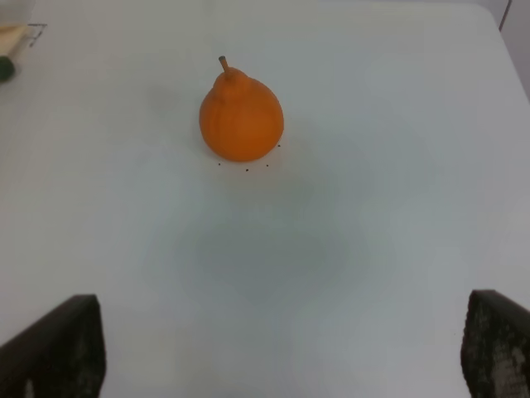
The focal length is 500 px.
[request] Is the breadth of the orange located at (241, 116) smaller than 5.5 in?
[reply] yes
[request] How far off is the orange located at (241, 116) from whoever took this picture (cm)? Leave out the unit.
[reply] 45.3
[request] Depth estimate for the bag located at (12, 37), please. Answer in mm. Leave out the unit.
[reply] 596
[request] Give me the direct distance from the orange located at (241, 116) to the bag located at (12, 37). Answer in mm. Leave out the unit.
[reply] 330
